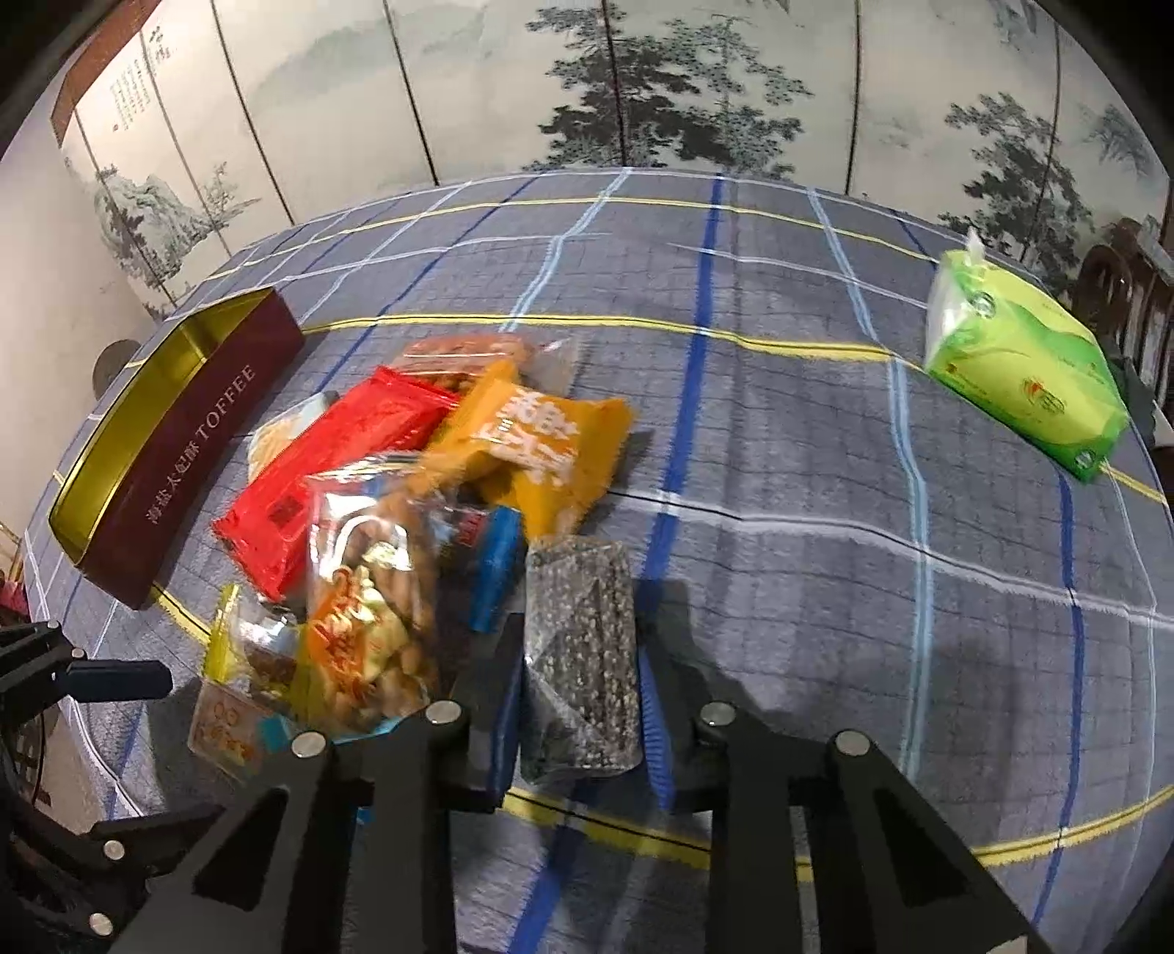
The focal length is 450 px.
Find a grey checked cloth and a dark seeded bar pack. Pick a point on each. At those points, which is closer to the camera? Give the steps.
Grey checked cloth: at (807, 552), depth ~ 14.1 cm
Dark seeded bar pack: at (580, 646), depth ~ 10.3 cm
Compare the depths: 10.3 < 14.1
Answer: dark seeded bar pack
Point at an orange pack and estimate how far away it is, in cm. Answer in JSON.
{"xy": [535, 441], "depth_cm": 14.1}
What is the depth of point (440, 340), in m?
0.212
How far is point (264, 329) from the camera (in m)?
0.237
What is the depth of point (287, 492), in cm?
15.0
